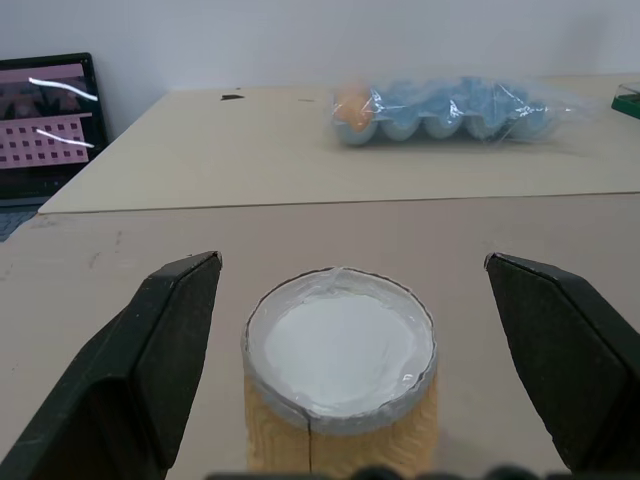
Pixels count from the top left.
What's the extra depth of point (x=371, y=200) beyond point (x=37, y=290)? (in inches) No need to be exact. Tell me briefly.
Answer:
Something like 3 inches.
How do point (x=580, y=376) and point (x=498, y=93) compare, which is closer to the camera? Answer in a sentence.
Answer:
Point (x=580, y=376) is nearer.
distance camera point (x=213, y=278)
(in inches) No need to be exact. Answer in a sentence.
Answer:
I'd say 4 inches.
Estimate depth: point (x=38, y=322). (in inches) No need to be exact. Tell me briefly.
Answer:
Around 9 inches.
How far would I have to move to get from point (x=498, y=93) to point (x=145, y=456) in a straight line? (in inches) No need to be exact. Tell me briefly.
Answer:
Best guess: 18 inches.
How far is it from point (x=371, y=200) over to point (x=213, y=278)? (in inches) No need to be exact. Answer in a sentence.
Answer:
I'd say 10 inches.
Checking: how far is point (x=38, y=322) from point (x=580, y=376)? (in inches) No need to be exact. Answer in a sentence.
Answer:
I get 10 inches.
